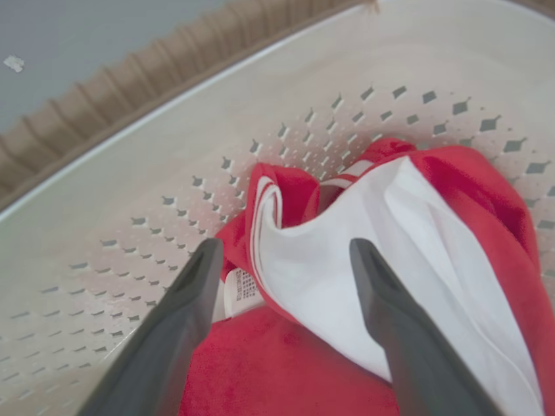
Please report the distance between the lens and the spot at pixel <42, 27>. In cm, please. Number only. 25.0
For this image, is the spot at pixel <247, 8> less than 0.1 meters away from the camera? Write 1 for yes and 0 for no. 1
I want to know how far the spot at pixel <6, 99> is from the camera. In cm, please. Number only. 23.6
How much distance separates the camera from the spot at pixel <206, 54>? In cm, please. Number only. 8.7
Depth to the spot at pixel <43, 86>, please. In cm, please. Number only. 24.0
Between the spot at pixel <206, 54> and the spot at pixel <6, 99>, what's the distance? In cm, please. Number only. 23.6
